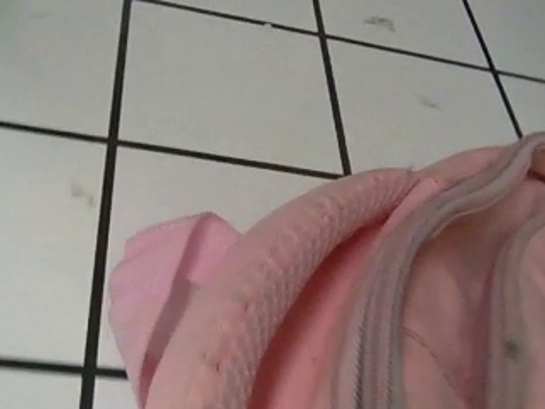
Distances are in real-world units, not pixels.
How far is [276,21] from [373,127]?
80 mm

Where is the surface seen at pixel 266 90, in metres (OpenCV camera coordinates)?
(-0.003, -0.052, 0.312)

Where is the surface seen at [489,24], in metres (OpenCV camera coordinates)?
(0.128, -0.106, 0.415)

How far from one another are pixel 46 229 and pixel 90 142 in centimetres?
4.6

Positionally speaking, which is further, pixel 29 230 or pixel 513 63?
pixel 513 63

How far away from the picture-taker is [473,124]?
0.34 metres

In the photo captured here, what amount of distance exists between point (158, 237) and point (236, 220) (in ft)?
0.12

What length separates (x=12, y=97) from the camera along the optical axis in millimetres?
262

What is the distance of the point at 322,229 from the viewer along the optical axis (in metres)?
0.18

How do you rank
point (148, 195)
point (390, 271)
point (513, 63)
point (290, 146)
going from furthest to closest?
point (513, 63) > point (290, 146) > point (148, 195) > point (390, 271)

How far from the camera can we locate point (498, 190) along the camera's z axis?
21.4 centimetres

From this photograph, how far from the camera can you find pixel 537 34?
1.389ft

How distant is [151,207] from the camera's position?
0.25 m

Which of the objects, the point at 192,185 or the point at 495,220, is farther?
the point at 192,185

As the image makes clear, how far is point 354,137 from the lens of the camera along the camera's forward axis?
309 millimetres

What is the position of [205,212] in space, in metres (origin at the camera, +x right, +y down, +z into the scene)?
(-0.026, 0.003, 0.254)

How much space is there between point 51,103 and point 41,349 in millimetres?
110

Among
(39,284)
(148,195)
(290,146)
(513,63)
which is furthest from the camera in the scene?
(513,63)

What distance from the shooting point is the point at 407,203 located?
0.20 m

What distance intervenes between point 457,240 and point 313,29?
7.04 inches

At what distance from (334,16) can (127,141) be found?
157 millimetres

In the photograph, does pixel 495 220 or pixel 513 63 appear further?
pixel 513 63

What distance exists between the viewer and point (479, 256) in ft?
0.71
